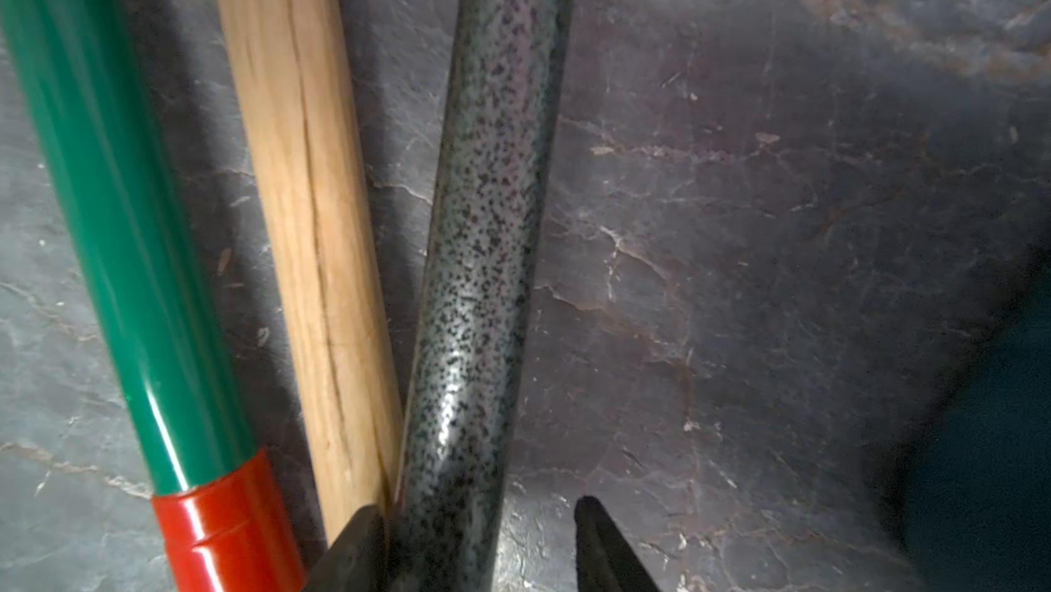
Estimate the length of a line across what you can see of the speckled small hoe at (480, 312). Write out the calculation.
True size ≈ 2.1 cm
Edge pixels: (420, 304), (526, 318)
Apparent size = √((526 − 420)² + (318 − 304)²) = 107 px
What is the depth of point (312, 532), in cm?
12.0
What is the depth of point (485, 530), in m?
0.082
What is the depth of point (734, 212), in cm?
12.1
